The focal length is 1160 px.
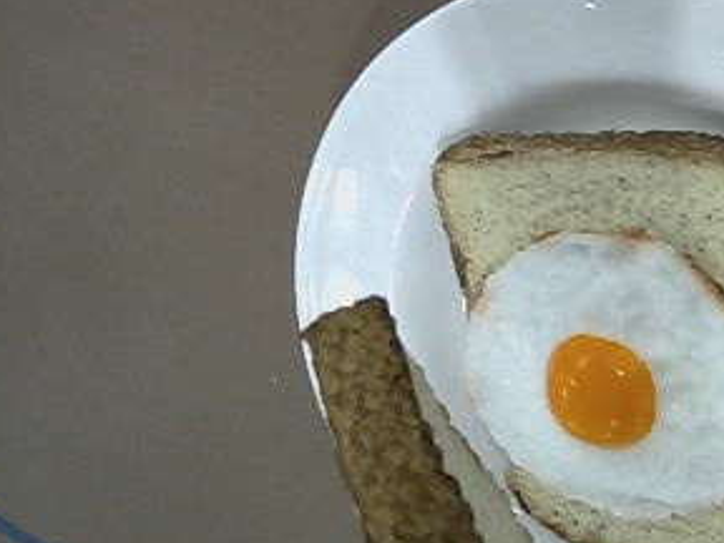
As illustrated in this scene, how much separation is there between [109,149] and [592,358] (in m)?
0.223

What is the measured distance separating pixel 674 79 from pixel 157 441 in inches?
11.63

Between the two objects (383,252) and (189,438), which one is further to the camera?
(189,438)

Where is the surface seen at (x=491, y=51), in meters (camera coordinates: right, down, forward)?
(0.036, -0.061, 0.316)

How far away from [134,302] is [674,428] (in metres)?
0.245

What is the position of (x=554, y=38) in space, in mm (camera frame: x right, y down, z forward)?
(51, -62, 305)

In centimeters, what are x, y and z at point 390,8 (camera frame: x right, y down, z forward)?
(0.9, -8.3, 36.4)

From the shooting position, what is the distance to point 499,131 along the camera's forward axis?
33.8cm

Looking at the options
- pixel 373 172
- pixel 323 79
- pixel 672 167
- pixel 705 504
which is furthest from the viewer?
pixel 323 79

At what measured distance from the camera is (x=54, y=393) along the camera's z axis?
1.765 ft

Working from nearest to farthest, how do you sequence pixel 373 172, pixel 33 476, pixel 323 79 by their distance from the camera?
pixel 373 172
pixel 323 79
pixel 33 476

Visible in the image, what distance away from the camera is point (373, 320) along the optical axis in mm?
157

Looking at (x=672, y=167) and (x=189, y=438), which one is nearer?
(x=672, y=167)

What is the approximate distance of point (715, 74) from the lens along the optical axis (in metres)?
0.286

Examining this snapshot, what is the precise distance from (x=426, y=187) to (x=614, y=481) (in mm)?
104

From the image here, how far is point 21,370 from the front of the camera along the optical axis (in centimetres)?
54.6

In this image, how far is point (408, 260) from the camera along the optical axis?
370 mm

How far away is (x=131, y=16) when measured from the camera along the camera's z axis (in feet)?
1.411

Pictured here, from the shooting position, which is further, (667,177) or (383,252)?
(383,252)

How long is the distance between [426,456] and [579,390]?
7.78 inches

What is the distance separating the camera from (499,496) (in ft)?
0.478

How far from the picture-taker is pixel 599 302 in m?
0.323

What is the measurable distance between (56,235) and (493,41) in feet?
0.824
